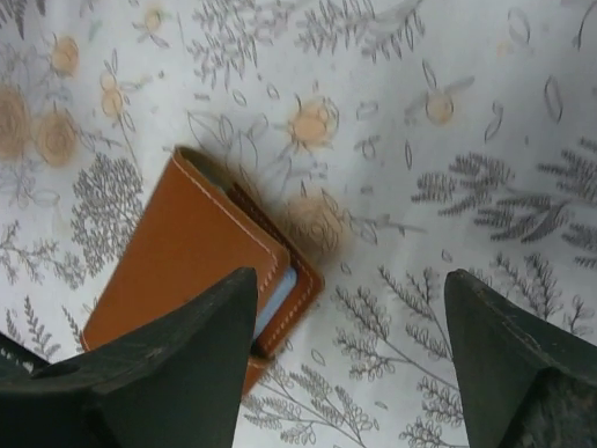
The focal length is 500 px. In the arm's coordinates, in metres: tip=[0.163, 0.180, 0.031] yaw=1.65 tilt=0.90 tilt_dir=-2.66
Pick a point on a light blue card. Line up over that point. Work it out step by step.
Light blue card: at (278, 296)
Where the gripper would land: (387, 266)
Offset right in the picture ≈ -0.035 m
Offset up in the picture ≈ -0.010 m
Picture right, in the arm's axes = (cos(yaw), sin(yaw)) = (cos(1.65), sin(1.65)) = (-0.079, 0.997)
Picture up, in the arm's axes = (-sin(yaw), cos(yaw)) = (-0.997, -0.079)
Move = offset right · picture right + offset up · picture up = -0.035 · (-0.079, 0.997) + (-0.010) · (-0.997, -0.079) = (0.013, -0.034) m
Goal = tip + move = (0.163, 0.180) + (0.013, -0.034) = (0.176, 0.146) m
Distance to move = √(0.013² + (-0.034)²) = 0.036 m
Already lined up (within 0.02 m)? 0.036 ≥ 0.02, so no
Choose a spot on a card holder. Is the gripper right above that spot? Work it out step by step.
Card holder: at (186, 255)
Where the gripper would land: (387, 266)
Offset right in the picture ≈ -0.072 m
Offset up in the picture ≈ 0.003 m
Picture right, in the arm's axes = (cos(yaw), sin(yaw)) = (cos(1.65), sin(1.65)) = (-0.079, 0.997)
Picture up, in the arm's axes = (-sin(yaw), cos(yaw)) = (-0.997, -0.079)
Move = offset right · picture right + offset up · picture up = -0.072 · (-0.079, 0.997) + 0.003 · (-0.997, -0.079) = (0.003, -0.072) m
Goal = tip + move = (0.163, 0.180) + (0.003, -0.072) = (0.166, 0.108) m
Distance to move = √(0.003² + (-0.072)²) = 0.072 m
Lined up (within 0.02 m)? 0.072 ≥ 0.02, so no
